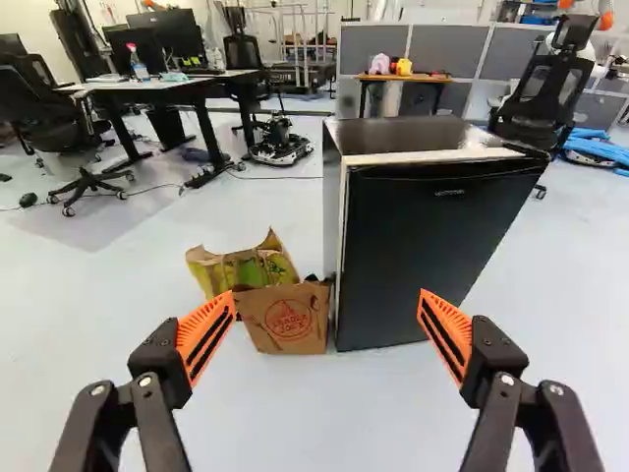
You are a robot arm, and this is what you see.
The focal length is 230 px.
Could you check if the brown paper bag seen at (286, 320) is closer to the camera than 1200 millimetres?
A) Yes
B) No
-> A)
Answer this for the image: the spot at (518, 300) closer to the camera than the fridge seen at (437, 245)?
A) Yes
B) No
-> B)
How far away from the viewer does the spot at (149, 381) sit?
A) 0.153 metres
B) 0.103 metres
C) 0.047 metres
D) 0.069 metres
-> B)
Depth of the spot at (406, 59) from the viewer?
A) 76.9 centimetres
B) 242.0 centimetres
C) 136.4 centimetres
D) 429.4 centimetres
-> B)
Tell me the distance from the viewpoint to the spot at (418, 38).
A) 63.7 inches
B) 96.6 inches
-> B)
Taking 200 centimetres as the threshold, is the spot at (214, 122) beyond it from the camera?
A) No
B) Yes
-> B)
